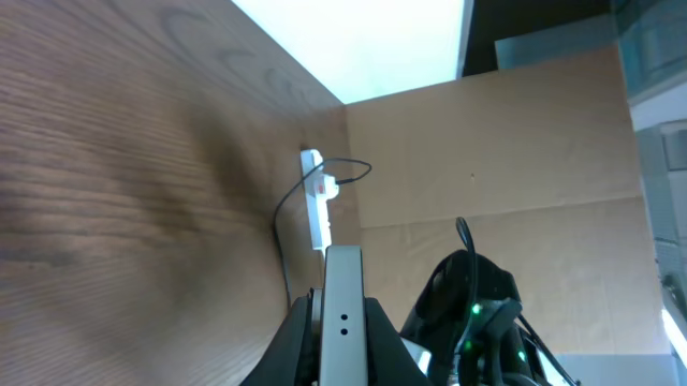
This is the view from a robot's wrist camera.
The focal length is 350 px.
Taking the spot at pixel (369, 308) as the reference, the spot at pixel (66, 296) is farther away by 0.163 metres.
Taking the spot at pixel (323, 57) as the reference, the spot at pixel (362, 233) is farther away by 0.336 metres.
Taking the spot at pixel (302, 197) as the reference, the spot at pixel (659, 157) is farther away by 1.990 metres.
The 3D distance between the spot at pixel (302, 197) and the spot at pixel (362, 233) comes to 0.455 metres.
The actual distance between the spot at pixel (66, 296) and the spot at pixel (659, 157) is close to 3.614 metres.
